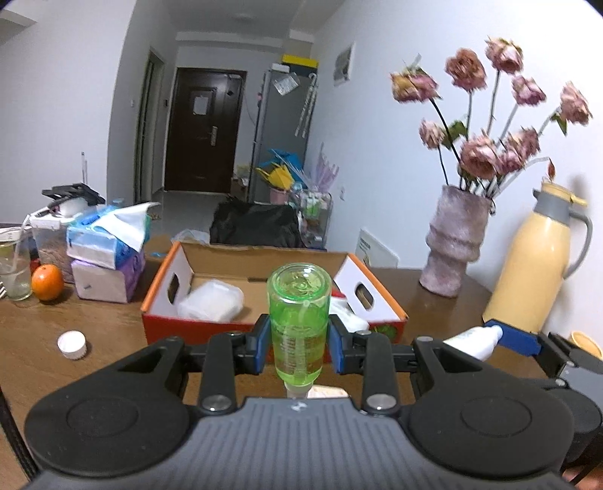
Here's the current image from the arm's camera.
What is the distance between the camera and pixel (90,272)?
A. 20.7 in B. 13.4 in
B
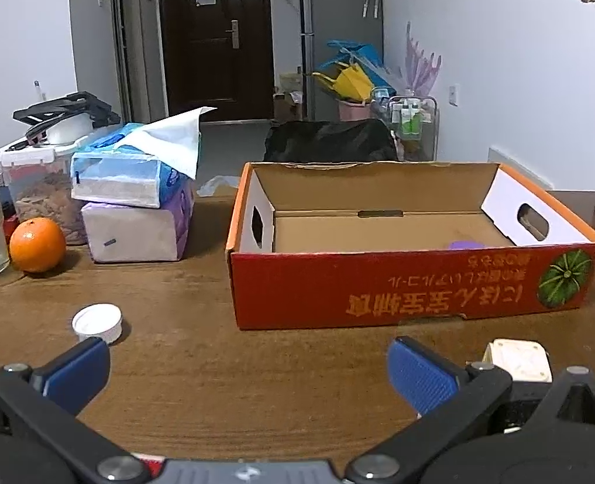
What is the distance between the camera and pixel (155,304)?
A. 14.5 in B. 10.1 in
A
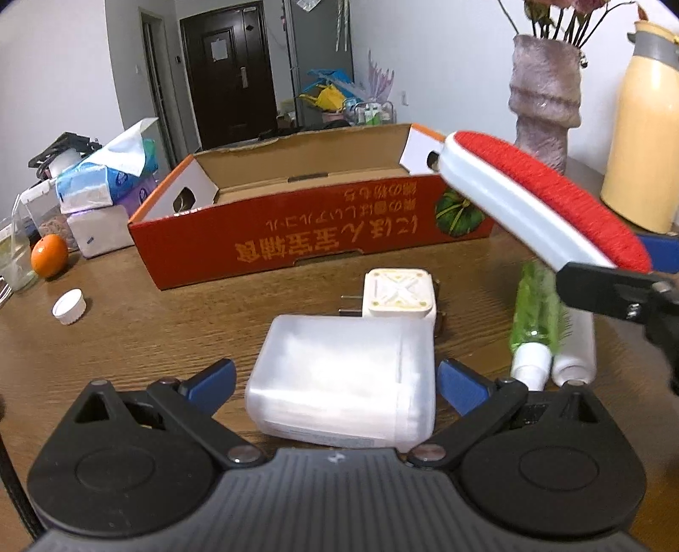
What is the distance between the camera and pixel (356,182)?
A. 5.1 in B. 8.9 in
B
